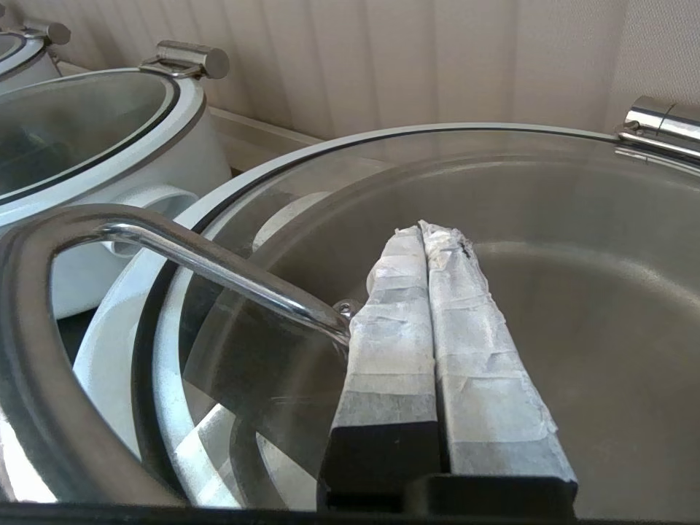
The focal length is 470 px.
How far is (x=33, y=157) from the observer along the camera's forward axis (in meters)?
0.549

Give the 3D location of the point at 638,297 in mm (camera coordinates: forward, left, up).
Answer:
(270, -175, -21)

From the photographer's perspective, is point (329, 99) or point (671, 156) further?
point (329, 99)

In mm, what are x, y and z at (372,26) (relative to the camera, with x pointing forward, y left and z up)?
(423, -22, 213)

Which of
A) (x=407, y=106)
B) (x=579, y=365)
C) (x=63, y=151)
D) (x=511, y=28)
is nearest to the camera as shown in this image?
(x=579, y=365)

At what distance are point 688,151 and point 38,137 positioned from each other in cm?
63.5

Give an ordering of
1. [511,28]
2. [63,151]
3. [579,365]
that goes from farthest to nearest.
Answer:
[63,151]
[511,28]
[579,365]

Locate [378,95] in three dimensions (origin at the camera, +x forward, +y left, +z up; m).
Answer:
(0.464, -0.029, 0.165)

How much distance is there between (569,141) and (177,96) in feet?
1.192

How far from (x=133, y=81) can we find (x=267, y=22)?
0.164m

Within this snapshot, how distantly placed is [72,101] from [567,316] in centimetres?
58.2

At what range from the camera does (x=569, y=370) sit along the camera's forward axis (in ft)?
0.864

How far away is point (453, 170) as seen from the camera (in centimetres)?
28.8

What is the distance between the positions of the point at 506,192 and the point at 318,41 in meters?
0.293

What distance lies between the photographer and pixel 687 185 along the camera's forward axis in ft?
0.834

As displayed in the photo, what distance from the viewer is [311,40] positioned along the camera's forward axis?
0.485 metres

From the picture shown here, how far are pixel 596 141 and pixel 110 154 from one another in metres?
0.365

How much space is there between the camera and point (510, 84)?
1.182 ft

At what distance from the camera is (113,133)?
545 millimetres

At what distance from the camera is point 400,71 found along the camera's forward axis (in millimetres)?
429

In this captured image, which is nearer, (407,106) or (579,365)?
(579,365)

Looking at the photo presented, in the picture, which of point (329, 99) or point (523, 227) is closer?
point (523, 227)

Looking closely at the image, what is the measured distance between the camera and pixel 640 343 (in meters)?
0.258
